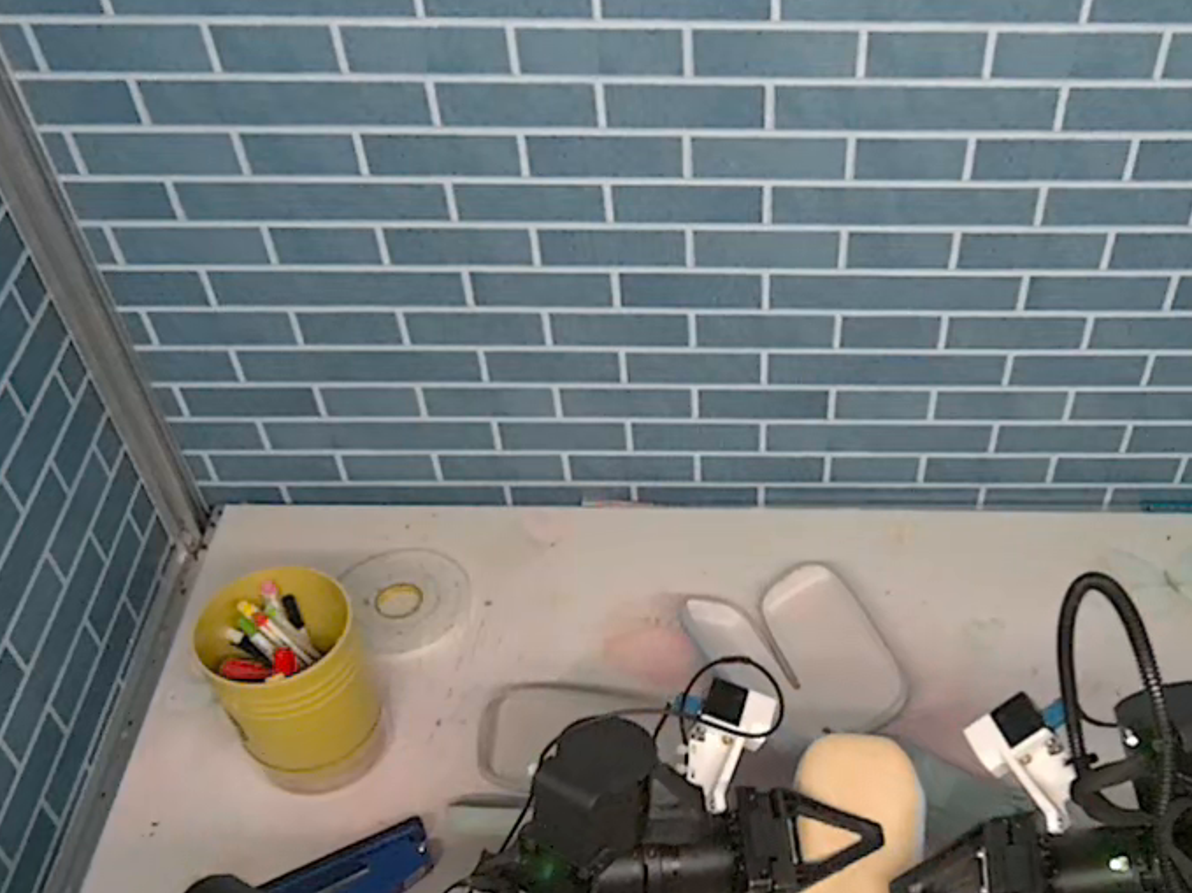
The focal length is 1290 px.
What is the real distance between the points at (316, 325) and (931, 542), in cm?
58.7
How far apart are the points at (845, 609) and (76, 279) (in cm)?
68.6
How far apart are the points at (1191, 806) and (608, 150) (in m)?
0.650
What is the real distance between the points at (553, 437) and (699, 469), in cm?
14.1
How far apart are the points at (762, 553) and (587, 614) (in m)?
0.179
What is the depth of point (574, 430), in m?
1.201
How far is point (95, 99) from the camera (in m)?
0.955
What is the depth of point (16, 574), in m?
0.990
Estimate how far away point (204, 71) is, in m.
0.938
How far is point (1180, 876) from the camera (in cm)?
66.1
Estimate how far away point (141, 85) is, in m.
0.944
